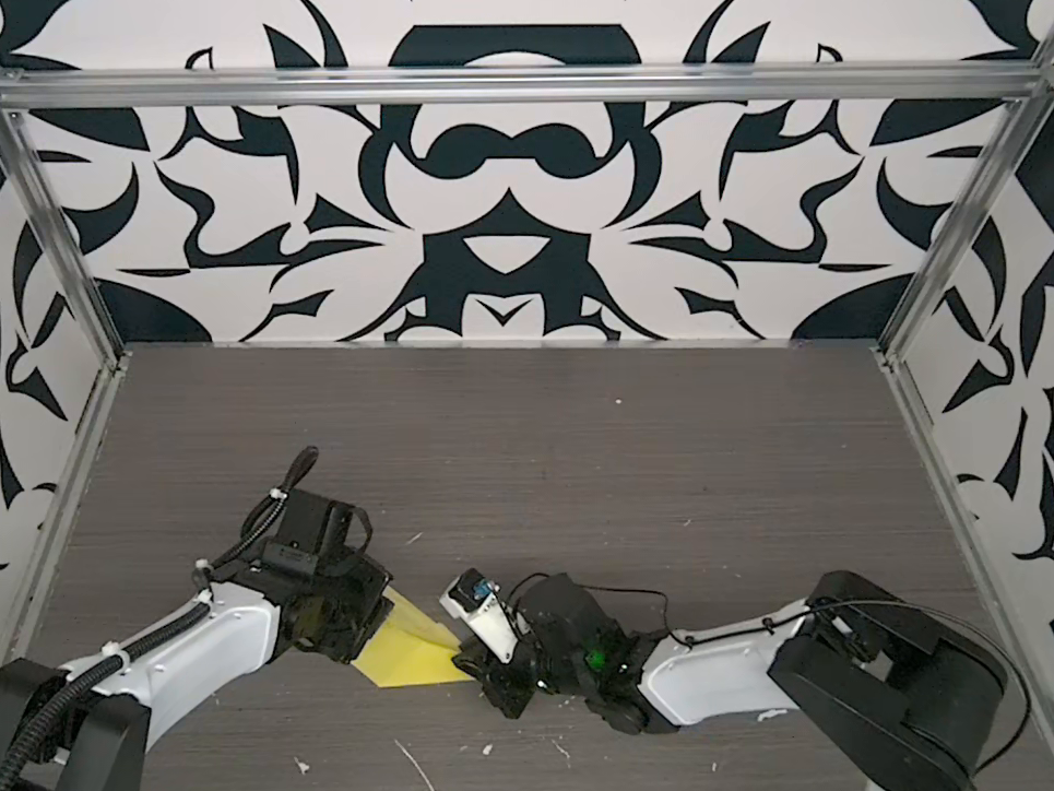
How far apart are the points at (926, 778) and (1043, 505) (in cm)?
65.7
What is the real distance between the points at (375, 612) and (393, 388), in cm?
49.6
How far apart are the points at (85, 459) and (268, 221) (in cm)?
42.3
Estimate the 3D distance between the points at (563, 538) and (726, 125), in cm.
55.0
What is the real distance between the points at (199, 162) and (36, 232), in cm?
24.4
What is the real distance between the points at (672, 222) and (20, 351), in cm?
87.9
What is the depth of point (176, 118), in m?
1.007
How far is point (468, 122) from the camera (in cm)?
102.4
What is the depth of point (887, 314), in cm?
124.8
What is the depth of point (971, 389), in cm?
110.4
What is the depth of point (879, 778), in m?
0.512
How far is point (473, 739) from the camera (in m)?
0.875
